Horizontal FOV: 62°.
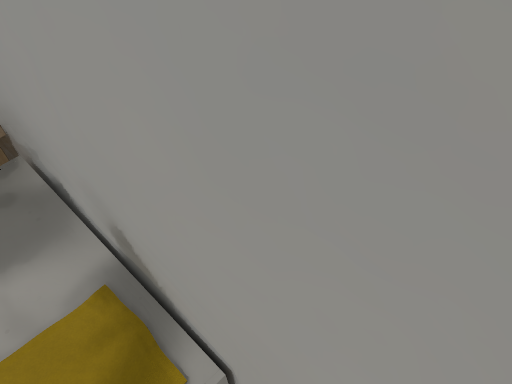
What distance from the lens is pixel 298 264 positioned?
35.8 centimetres

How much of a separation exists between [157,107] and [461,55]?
0.285 m

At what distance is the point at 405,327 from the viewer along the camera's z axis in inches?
11.46

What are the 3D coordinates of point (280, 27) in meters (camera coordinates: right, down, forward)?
(0.012, -0.083, 0.215)

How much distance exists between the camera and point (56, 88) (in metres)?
0.613

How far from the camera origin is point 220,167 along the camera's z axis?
0.361 meters

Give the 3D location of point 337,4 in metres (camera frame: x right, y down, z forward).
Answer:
(0.035, -0.081, 0.182)

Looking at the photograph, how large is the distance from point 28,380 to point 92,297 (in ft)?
0.677

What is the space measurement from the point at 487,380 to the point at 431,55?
205mm

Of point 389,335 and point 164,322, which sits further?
point 164,322

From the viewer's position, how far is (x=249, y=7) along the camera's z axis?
0.731ft

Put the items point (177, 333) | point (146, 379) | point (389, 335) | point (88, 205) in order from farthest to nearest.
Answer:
point (88, 205), point (177, 333), point (146, 379), point (389, 335)

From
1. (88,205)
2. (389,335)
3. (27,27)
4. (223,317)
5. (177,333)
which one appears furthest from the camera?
(88,205)

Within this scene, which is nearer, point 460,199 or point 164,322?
point 460,199

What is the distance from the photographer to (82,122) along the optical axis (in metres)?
0.615

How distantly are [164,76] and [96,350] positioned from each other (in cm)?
77.6

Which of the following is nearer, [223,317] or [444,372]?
[444,372]

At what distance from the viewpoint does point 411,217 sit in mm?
224

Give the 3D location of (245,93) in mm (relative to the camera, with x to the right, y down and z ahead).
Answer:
(-7, -63, 271)

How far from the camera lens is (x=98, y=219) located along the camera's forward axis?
1.043m

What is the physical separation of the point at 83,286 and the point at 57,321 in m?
0.098

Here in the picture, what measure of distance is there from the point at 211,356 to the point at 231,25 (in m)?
0.879

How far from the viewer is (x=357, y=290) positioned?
0.310 meters
